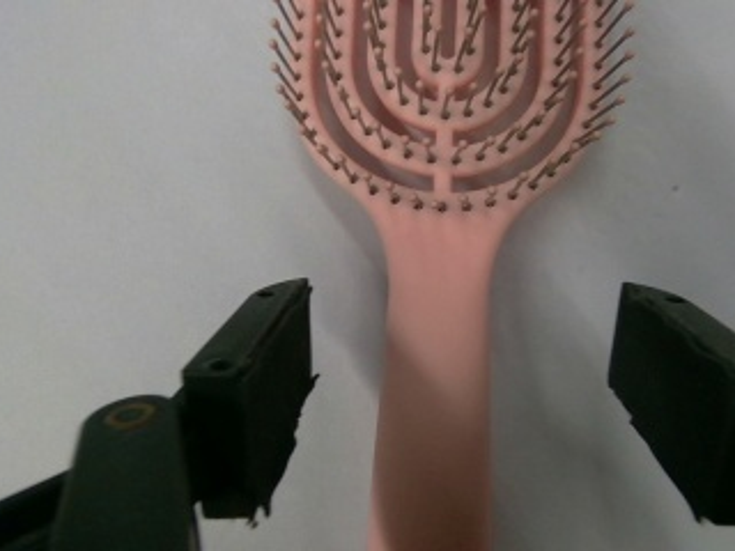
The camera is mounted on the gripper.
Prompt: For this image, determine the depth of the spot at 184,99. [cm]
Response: 12.5 centimeters.

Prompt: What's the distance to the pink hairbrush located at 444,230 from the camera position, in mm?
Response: 98 millimeters.

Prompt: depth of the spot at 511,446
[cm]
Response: 11.9 centimeters.

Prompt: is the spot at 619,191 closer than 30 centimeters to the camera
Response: Yes.

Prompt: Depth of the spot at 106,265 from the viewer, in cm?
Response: 12.9 centimeters.

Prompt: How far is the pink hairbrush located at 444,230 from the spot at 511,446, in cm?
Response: 5.8 centimeters.

